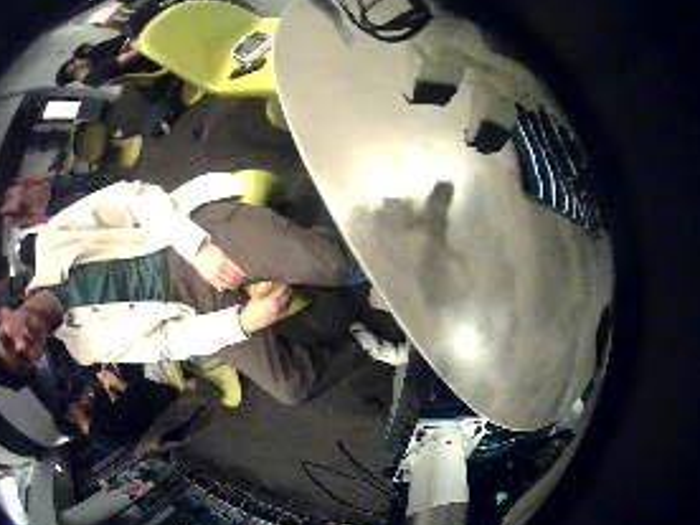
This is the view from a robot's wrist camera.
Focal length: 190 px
I want to know how far the point at 209,163 is from the camera.
roughly 39.3 inches

Which is at a greater distance from the camera, the point at 437,194 or the point at 303,244?
the point at 303,244

I'm trying to tell which is farther from the camera, the point at 401,346 or the point at 199,265.
the point at 401,346

How far back from the lens is the point at 117,196?
roughly 8.7 inches

